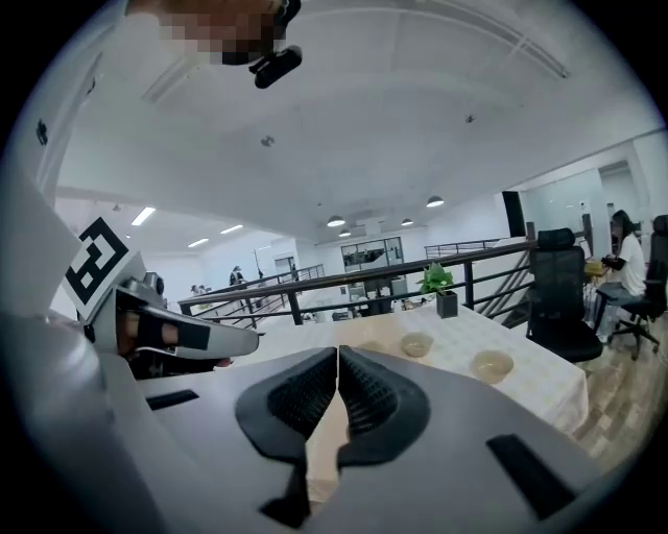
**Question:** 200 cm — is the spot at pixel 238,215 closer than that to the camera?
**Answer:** No.

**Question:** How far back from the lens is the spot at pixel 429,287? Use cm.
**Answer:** 67 cm.

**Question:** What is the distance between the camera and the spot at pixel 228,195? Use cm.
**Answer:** 221 cm.

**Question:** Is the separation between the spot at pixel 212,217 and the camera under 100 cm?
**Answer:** No.

